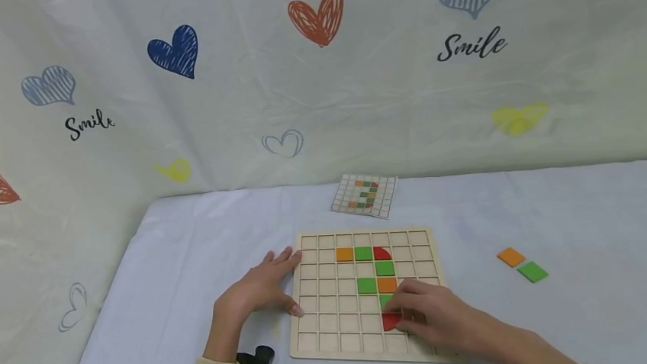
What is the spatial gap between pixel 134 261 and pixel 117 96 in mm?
336

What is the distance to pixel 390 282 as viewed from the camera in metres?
0.554

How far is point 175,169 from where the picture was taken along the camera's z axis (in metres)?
0.665

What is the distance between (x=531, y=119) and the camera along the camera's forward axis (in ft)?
2.086

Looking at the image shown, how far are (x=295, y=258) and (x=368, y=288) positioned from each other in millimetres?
127

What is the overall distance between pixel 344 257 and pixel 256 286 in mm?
181

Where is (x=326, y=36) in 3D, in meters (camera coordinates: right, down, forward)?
(0.003, -0.232, 0.518)

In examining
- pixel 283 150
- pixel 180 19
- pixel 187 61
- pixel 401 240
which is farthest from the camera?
pixel 283 150

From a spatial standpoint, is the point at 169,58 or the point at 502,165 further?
the point at 502,165

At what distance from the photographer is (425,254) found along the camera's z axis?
0.583m

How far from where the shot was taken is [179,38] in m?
0.496

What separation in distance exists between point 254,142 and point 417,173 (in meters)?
0.315

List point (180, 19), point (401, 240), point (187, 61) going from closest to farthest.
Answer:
point (180, 19), point (187, 61), point (401, 240)

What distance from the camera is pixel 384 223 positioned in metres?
0.630

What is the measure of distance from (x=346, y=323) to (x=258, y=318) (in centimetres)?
12.7

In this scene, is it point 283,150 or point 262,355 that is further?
point 283,150

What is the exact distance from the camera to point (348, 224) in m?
0.639

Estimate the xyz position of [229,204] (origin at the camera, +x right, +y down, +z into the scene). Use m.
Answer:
(-0.193, 0.052, 0.718)

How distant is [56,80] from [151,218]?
34.6 cm

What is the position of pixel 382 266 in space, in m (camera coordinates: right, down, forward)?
(0.090, 0.144, 0.576)

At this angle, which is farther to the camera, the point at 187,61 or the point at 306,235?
the point at 306,235

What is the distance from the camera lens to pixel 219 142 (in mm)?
650

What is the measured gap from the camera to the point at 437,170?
28.00 inches
